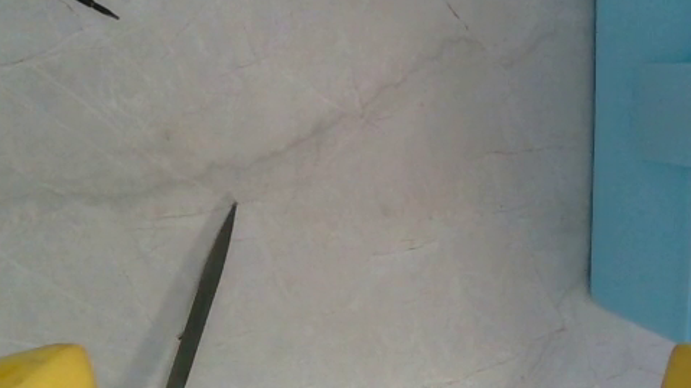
[request] Lateral alignment with the case at pixel (657, 175): which direction should the gripper move?
[reply] right
[request] Moving the gripper 40 centimetres ahead, are its fingertips left short of the case at pixel (657, 175)? Reply YES or NO.
[reply] NO
